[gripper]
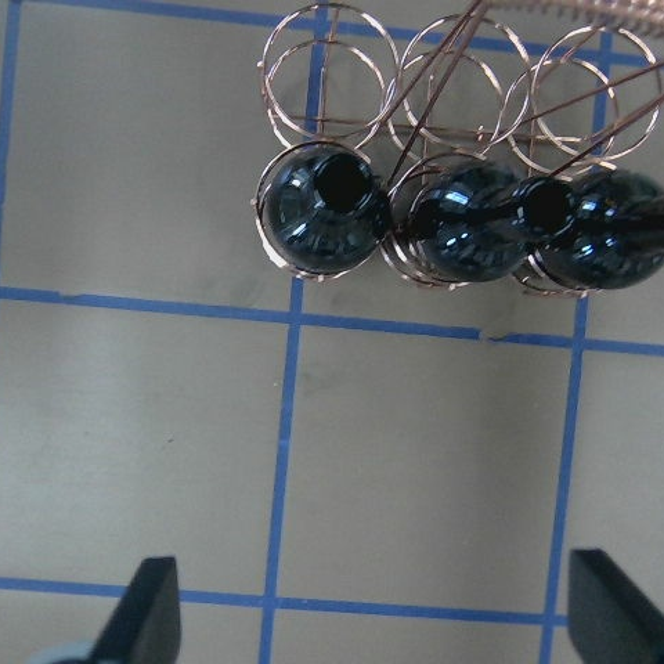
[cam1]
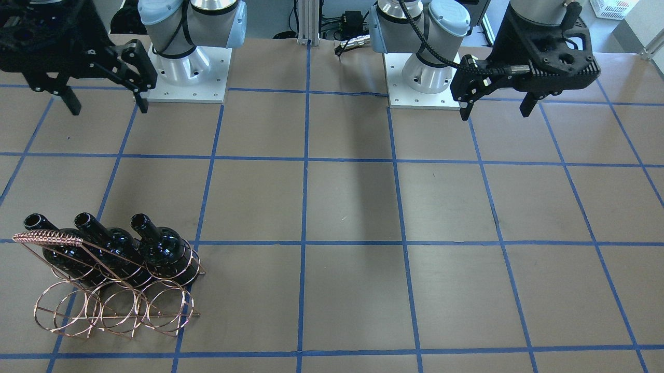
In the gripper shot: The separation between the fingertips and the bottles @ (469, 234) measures twenty-two centimetres.
